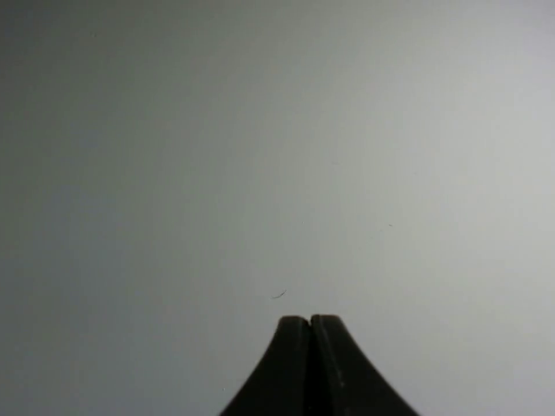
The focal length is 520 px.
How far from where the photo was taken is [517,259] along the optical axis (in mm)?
503

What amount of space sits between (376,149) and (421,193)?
6.3 cm

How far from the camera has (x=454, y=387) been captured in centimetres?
47.1

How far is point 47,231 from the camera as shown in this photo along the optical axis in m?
0.498

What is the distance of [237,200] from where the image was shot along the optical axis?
50.9 cm

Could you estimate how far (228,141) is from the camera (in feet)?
1.718

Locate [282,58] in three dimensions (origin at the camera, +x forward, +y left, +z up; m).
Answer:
(0.550, -0.005, 0.156)

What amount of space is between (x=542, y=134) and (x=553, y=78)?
67 millimetres

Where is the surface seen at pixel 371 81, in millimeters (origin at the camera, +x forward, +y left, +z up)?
(546, -98, 132)

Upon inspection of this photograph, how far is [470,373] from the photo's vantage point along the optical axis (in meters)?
0.475

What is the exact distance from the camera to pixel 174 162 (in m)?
0.517

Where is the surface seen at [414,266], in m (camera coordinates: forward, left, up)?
(0.498, -0.132, -0.056)

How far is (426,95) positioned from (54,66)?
1.246 feet

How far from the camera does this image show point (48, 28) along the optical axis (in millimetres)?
551

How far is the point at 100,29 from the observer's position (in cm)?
55.2

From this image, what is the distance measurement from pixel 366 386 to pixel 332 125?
1.523 feet

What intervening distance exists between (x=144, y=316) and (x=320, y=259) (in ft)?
0.558

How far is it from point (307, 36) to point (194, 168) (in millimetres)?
187
